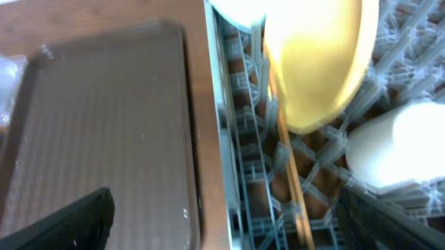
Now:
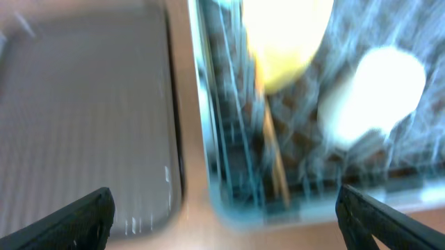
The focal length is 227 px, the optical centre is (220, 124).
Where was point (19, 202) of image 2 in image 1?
hidden
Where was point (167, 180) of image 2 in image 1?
[185, 216]
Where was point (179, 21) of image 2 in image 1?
[197, 44]
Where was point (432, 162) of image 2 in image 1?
out of view
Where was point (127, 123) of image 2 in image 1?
[145, 155]
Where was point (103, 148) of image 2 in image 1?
[122, 181]
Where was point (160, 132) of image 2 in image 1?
[178, 166]
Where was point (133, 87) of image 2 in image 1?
[151, 116]
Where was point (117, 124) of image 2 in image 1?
[135, 156]
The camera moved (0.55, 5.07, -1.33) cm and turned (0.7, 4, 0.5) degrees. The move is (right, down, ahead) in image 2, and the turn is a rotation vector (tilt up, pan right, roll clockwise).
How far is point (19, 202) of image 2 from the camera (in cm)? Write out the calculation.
Match in image 1: hidden, so can't triangulate
Estimated depth ≈ 29.5 cm
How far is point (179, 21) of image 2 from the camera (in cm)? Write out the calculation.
Match in image 1: (197, 44)
Lens distortion: small
Corrected for the turn = (197, 44) rotated by (-0.7, -4, -0.5) degrees = (180, 47)
Shift in y = 47 − 21 = 26 px
Pixels from centre = 47 − 124 = -77 px
Depth = (focal length × move down − pixels from centre × move ahead) / shift = (227 × 5.07 − (-77) × (-1.33)) / 26 = (1150.89 − 102.41) / 26 = 1048.48 / 26 = 40.3 cm
